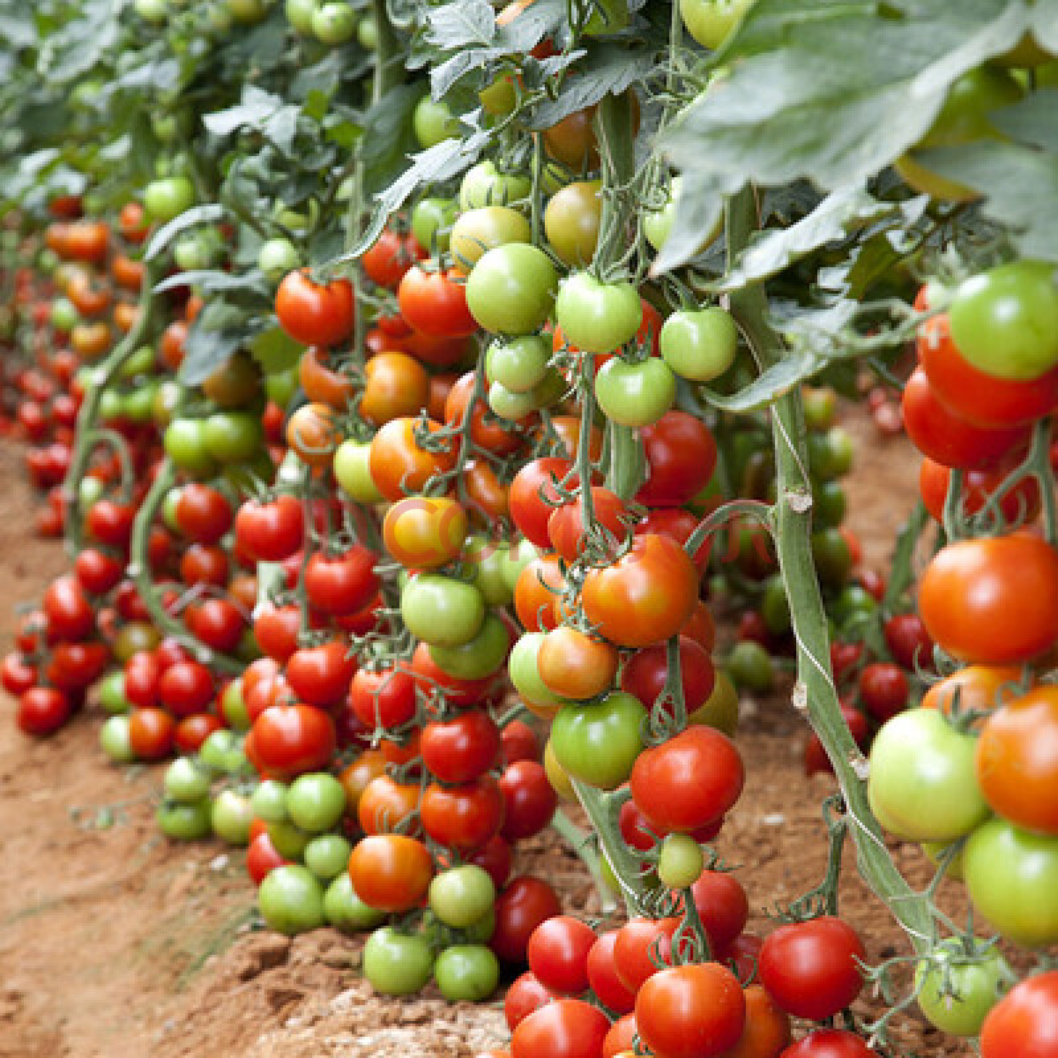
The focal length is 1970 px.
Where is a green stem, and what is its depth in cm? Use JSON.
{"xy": [811, 601], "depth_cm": 115.7}
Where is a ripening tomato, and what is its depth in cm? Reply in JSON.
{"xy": [642, 593], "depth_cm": 114.3}
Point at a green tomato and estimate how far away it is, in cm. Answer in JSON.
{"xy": [925, 778], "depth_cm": 95.5}
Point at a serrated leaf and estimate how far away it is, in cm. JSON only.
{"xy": [815, 234], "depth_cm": 101.0}
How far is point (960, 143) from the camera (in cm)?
93.0
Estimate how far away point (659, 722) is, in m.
1.177
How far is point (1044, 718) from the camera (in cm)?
91.9
